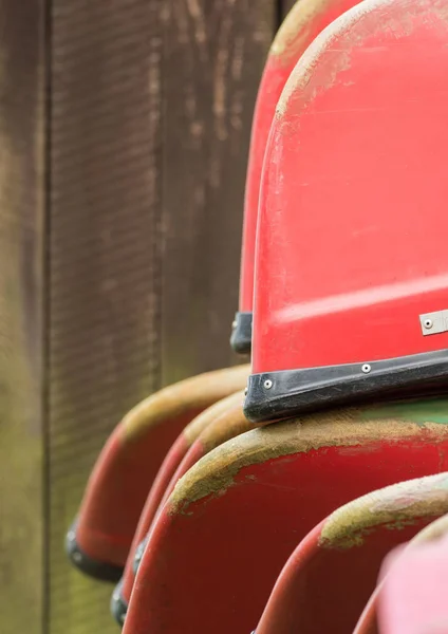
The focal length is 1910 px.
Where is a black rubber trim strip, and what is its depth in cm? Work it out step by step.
Pixel: (90, 562)
Opposite edges: (66, 541), (116, 581)
Size in pixels = √((116 − 66)² + (581 − 541)²) = 64 px
Real size ≈ 10.0 cm
Distance from the camera = focal length × real size / size in pixels = 1910 × 10.0 / 64 = 298.4 cm
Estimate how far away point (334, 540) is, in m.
1.991
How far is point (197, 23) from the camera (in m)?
3.532
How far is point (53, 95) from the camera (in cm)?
368.1
